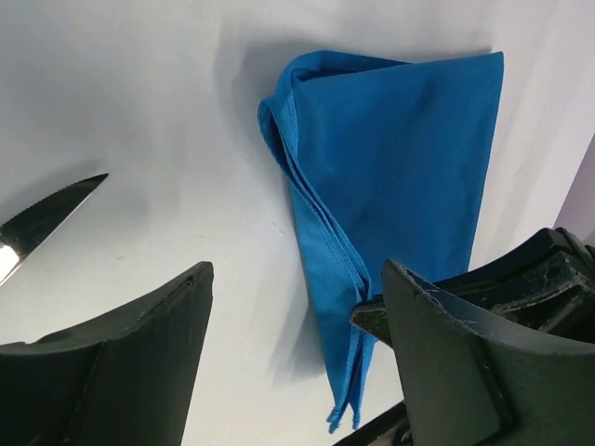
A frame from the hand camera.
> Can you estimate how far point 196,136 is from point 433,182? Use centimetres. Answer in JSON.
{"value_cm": 20.8}
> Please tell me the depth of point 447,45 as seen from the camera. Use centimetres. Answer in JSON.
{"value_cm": 25.5}
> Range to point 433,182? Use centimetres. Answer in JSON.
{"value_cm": 29.9}
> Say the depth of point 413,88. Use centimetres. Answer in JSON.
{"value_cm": 23.9}
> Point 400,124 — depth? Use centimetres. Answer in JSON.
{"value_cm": 24.7}
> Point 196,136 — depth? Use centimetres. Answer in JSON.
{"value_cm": 16.4}
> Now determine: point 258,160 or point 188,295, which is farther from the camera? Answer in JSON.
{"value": "point 258,160"}
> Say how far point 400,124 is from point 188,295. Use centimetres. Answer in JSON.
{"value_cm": 19.0}
